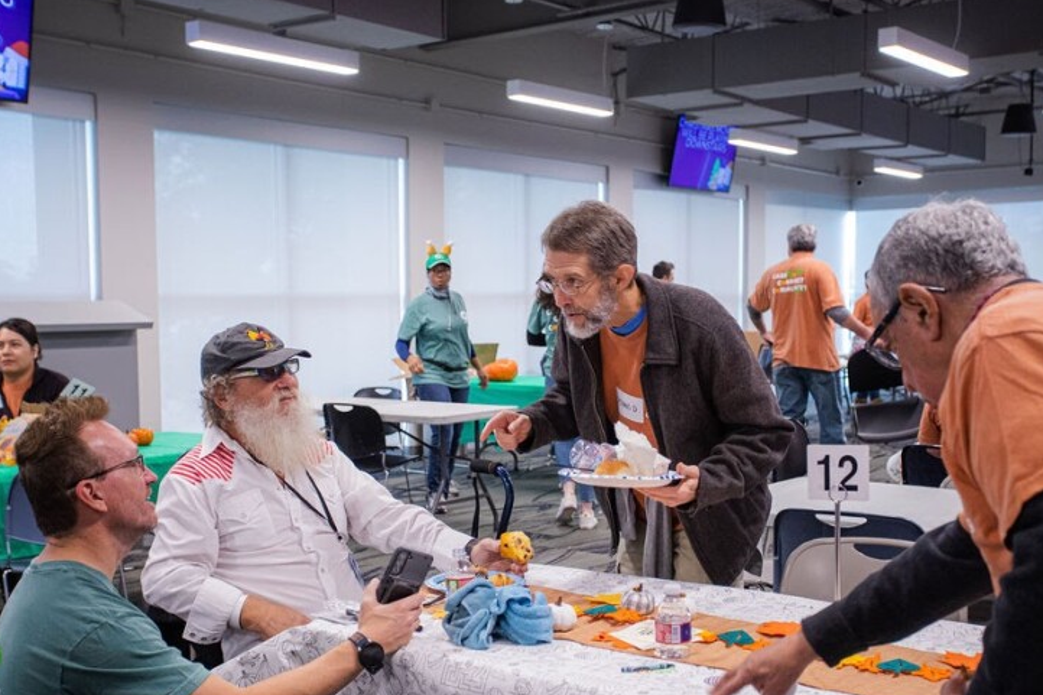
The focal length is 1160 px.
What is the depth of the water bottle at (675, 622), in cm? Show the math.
Opposite edges: (672, 587), (672, 658)
Physical size: about 12.8 cm
Size in pixels = 658 - 587 = 71 px
Depth = focal length * physical size / size in pixels = 1160 * 12.8 / 71 = 209.1 cm
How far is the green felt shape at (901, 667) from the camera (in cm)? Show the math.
Opposite edges: (877, 666), (920, 666)
Physical size: about 7.1 cm
Size in pixels = 920 - 877 = 43 px
Depth = focal length * physical size / size in pixels = 1160 * 7.1 / 43 = 191.5 cm
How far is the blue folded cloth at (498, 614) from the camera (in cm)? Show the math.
Opposite edges: (443, 619), (551, 612)
Physical size: about 20.5 cm
Size in pixels = sqrt((551 - 443)^2 + (619 - 612)^2) = 108 px
Depth = focal length * physical size / size in pixels = 1160 * 20.5 / 108 = 220.2 cm
